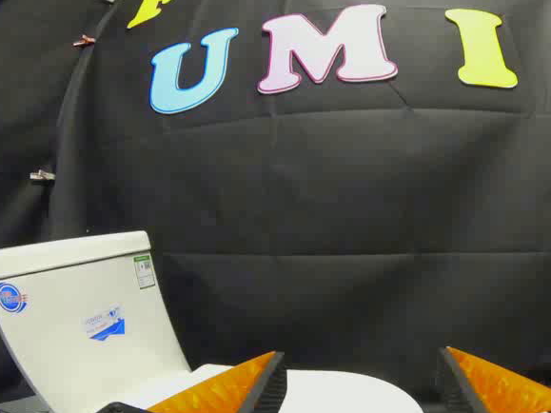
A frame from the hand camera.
Prompt: What is the direct line distance between the black cloth wall at (353, 238) and point (151, 39)? (in inches) Round it. Digits only.
Response: 43

Prompt: Would point (151, 39) be more than 21 inches from the camera in this shot?
Response: Yep

Prompt: How far away from the viewer does point (439, 55) sit? (in inches) Round it. Digits only.
Response: 23

Prompt: What is the Euclidean distance between point (295, 144) and point (522, 118)? (in inches) Round it. Digits only.
Response: 22

Prompt: Which object lies further away from the lens, point (522, 118) or point (352, 31)?
Response: point (352, 31)

Prompt: At what distance from the camera does the black cloth wall at (353, 238) appear? (in inches) Round it. Digits only.
Response: 27

Prompt: Q: distance between point (455, 164) and point (352, 31)? (in inches) Round it. Digits only.
Response: 19

Prompt: How far away does point (316, 206) sit from the point where this was shot? (in inches) Round it. Digits only.
Response: 28

